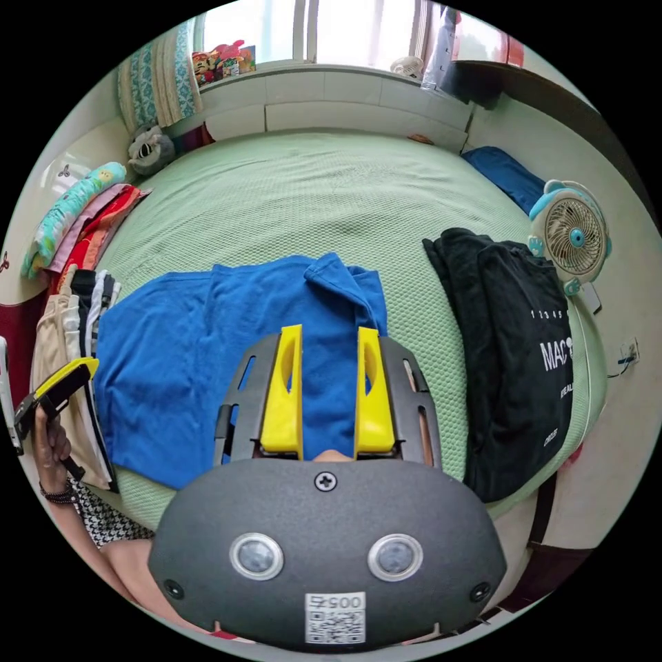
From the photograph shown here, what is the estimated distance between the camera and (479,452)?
14.4 centimetres

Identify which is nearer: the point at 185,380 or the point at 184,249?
the point at 185,380

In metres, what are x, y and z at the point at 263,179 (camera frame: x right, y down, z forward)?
(-0.170, -0.377, 0.358)

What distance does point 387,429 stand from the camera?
2.52 inches

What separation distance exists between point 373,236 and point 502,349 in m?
0.236

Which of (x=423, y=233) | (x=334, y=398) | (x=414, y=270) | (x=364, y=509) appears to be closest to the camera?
(x=364, y=509)

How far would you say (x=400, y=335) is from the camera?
212mm

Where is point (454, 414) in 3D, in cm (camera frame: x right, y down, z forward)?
(13.4, 8.6, 18.0)

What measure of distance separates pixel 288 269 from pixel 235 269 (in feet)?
0.260

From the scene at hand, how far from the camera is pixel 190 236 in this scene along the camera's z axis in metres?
0.266

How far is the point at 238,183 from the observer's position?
1.148ft

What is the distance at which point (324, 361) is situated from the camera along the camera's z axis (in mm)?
190

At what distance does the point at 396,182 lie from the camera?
37.7 centimetres

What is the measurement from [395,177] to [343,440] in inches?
22.92

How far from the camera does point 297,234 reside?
0.870ft

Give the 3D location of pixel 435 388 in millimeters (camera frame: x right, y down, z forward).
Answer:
(111, 57, 190)

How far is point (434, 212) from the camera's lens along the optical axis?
1.033 feet

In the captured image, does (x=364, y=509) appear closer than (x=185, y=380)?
Yes

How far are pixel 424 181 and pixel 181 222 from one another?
61.7cm

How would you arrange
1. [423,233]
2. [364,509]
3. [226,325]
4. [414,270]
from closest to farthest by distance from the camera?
[364,509], [226,325], [414,270], [423,233]

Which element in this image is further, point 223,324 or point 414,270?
point 414,270

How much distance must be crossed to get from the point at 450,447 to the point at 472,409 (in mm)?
47

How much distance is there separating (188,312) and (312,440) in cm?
21.9
